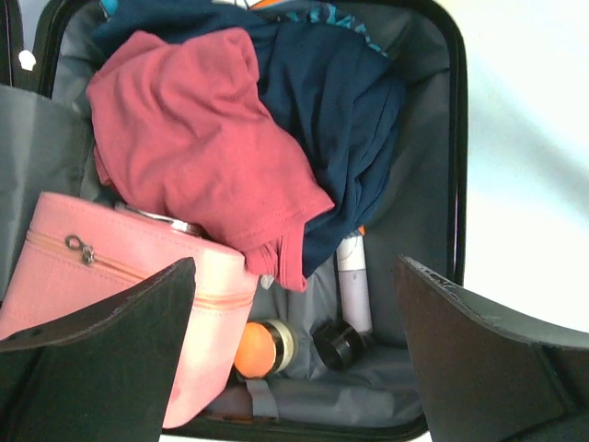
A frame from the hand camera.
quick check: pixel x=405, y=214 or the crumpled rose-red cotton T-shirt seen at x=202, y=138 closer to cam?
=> The crumpled rose-red cotton T-shirt seen at x=202, y=138 is the nearer one.
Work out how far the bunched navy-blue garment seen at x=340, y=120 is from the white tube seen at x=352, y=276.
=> Looks like 0.170 metres.
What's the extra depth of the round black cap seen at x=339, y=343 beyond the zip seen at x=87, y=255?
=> Close to 0.083 metres.
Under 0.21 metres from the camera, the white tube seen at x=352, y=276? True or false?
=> False
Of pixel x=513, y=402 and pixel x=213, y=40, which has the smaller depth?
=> Pixel x=513, y=402, it seems.
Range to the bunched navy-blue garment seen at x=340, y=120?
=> 0.301 metres, roughly.
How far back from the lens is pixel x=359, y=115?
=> Roughly 0.312 metres from the viewpoint.
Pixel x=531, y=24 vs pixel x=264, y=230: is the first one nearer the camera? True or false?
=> False
